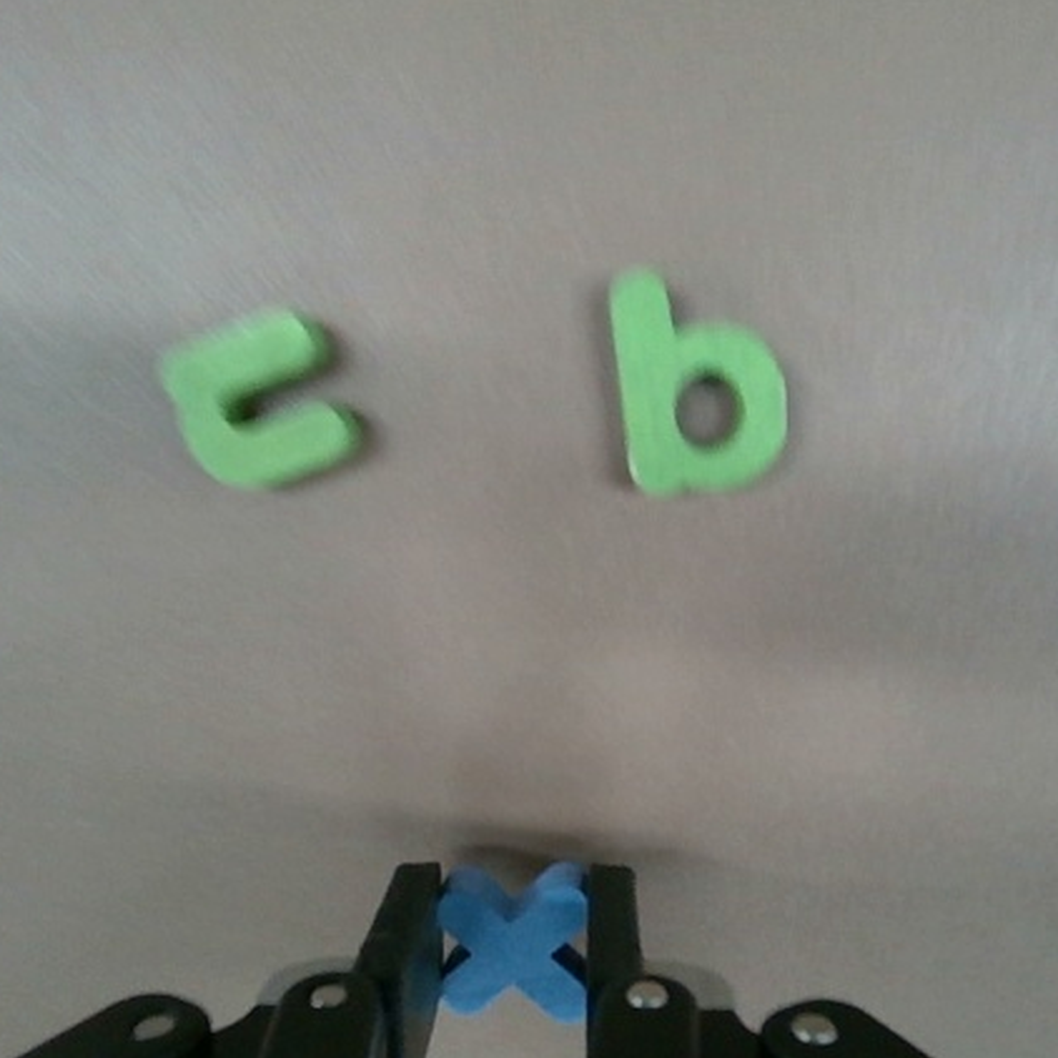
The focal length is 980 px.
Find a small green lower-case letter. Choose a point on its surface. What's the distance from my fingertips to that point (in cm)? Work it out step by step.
Where the fingertips would meet: at (511, 959), depth ≈ 16.4 cm
Small green lower-case letter: at (660, 357), depth ≈ 14.2 cm
Forward = object depth - fingertip depth = 14.2 - 16.4 = -2.2 cm
Right of the fingertips ≈ 2.3 cm
Down from the fingertips ≈ -9.7 cm
Straight-line distance = √(forward² + right² + down²) = √((-2.2)² + 2.3² + (-9.7)²) = 10.2 cm
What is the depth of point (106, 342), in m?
0.153
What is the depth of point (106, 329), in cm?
15.3
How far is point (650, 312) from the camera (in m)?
0.141
